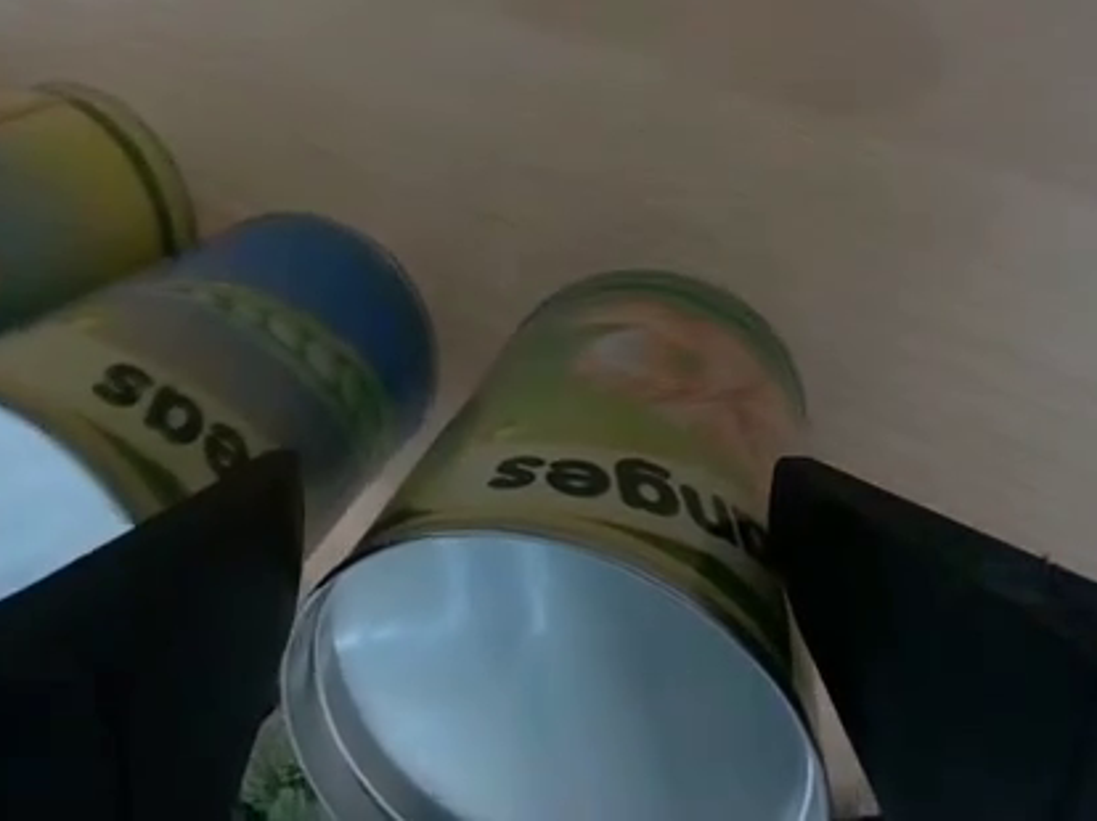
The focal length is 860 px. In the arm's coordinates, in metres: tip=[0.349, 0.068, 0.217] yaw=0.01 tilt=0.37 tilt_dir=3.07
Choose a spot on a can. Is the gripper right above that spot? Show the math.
Can: at (536, 674)
Going straight down, the gripper lands at: (559, 501)
Offset right in the image ≈ 0.004 m
Offset up in the image ≈ -0.011 m
Image right, in the arm's axes = (cos(yaw), sin(yaw)) = (cos(0.01), sin(0.01)) = (1.000, 0.010)
Image up, in the arm's axes = (-sin(yaw), cos(yaw)) = (-0.010, 1.000)
Move = offset right · image right + offset up · image up = 0.004 · (1.000, 0.010) + (-0.011) · (-0.010, 1.000) = (0.004, -0.011) m
New position = tip + move = (0.349, 0.068) + (0.004, -0.011) = (0.353, 0.057) m
Distance to move = √(0.004² + (-0.011)²) = 0.012 m
Lined up (within 0.02 m)? 0.012 < 0.02, so yes
